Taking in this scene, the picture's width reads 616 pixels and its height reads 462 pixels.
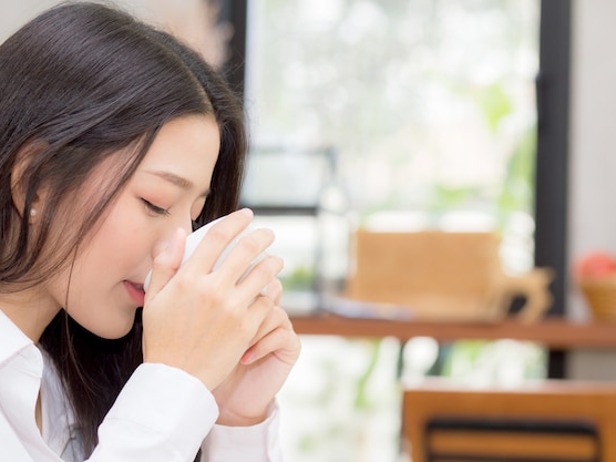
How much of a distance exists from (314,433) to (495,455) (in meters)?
1.16

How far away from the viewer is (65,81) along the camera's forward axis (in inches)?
35.5

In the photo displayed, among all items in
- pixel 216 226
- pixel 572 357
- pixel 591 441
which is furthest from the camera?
pixel 572 357

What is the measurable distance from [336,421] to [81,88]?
84.4 inches

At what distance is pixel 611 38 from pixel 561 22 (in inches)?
5.9

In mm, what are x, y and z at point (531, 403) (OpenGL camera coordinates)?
(403, -312, -1787)

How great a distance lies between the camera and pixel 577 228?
283 centimetres

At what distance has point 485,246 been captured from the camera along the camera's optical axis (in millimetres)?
2554

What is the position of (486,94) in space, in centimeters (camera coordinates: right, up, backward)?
(53, 40, -293)

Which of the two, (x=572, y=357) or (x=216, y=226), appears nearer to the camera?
(x=216, y=226)

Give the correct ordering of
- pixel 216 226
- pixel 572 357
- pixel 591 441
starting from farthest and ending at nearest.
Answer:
1. pixel 572 357
2. pixel 591 441
3. pixel 216 226

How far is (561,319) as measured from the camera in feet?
8.92

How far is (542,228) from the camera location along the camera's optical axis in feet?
9.49

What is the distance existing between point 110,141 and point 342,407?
211 centimetres

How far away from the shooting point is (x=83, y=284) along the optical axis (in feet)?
3.05

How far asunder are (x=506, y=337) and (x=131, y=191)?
1.77m

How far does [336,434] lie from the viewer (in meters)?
2.91

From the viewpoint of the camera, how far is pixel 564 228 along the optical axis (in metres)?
2.84

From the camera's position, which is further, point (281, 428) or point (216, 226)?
point (281, 428)

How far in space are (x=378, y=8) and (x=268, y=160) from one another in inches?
22.1

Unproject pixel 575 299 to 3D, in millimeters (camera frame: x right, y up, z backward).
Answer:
(764, -196, -2830)

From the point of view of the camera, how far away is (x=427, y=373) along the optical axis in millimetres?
2856
